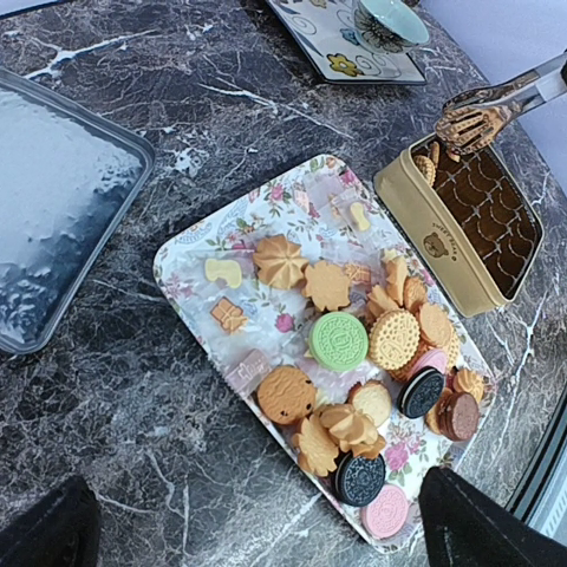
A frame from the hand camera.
Prompt: What's the grasp width for the brown round cookie located at <287, 392>?
(1) 0.062m
(2) 0.038m
Response: 2

Prompt: Need depth of the brown round cookie located at <287, 392> from the camera.
(1) 0.141m
(2) 0.269m
Response: 2

Prompt: how far the brown round cookie located at <287, 392> from the cup located at <386, 24>
(1) 0.224m
(2) 0.115m
(3) 0.846m
(4) 0.435m
Response: 4

Prompt: Which is more close to camera, the round tan cookie located at <395, 336> or the flowery rectangular tray located at <302, 206>?
(1) the round tan cookie
(2) the flowery rectangular tray
Response: 1

